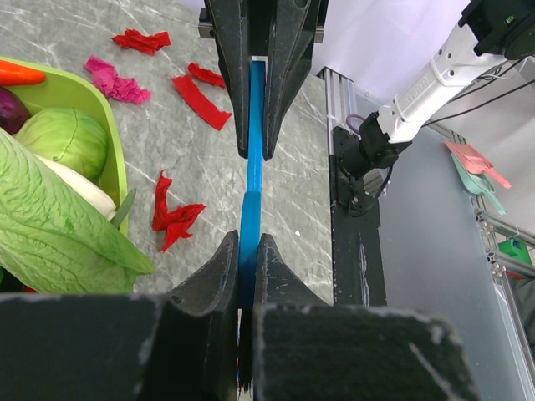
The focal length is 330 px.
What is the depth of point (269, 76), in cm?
16.2
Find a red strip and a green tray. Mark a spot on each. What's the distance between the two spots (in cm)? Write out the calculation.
Red strip: pixel (216, 117), depth ≈ 57.1 cm
Green tray: pixel (63, 89), depth ≈ 39.3 cm
Offset across the image ≈ 15.8 cm
Depth offset = 57.1 − 39.3 = 17.8 cm
Total distance = √(offset across the image² + depth offset²) = √(15.8² + 17.8²) = 23.8 cm
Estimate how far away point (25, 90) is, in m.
0.383
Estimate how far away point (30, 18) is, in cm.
47.6
